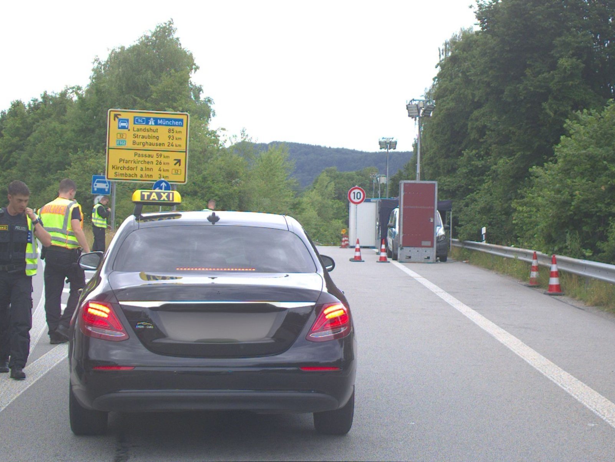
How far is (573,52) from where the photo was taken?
42549mm

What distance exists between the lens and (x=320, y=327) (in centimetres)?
770

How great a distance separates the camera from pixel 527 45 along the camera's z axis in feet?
144

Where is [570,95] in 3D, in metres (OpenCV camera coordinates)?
(8.52, -4.35, 42.69)

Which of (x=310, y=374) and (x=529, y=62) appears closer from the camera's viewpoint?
(x=310, y=374)

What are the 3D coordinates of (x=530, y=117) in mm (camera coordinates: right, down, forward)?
(7628, -3864, 45148)

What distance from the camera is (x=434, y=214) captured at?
143ft

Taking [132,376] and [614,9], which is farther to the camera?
[614,9]

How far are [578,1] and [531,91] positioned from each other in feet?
10.7

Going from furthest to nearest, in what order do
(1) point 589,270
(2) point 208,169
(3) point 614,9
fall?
(2) point 208,169, (3) point 614,9, (1) point 589,270

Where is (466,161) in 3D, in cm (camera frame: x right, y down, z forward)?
(750, -328, 6234)

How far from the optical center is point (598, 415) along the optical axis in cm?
995

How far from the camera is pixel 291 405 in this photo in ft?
24.9

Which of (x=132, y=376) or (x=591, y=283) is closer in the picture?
(x=132, y=376)

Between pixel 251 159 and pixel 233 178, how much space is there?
7.56 ft

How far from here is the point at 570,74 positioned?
4222 cm

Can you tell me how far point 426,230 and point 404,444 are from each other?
35096 mm

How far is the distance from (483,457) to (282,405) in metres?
1.47

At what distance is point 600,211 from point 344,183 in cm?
1843

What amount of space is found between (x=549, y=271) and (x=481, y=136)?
3412 centimetres

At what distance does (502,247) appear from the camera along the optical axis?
40003mm

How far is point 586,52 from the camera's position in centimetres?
4482

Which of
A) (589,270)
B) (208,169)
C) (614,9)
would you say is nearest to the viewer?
(589,270)
